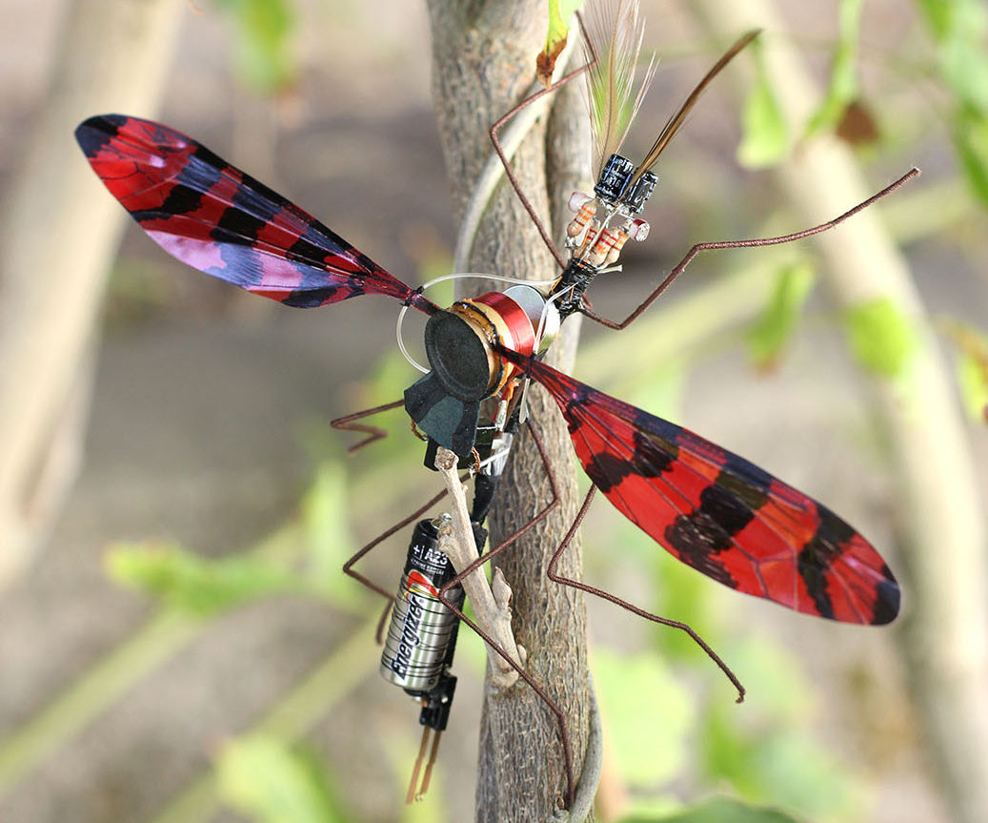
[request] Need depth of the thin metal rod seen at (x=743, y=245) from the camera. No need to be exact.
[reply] 23 cm
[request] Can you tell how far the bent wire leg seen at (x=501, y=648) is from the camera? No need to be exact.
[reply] 22 cm
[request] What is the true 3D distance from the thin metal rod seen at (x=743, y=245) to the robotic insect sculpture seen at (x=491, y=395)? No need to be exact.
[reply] 5 cm
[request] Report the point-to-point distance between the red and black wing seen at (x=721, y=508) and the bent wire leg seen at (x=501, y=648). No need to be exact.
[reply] 4 cm
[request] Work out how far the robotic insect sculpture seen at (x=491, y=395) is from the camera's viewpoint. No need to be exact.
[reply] 22 cm
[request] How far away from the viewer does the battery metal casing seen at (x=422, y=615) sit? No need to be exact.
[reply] 23 cm
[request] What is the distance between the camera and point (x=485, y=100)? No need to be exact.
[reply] 25 cm
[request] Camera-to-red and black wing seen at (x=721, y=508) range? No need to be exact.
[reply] 22 cm
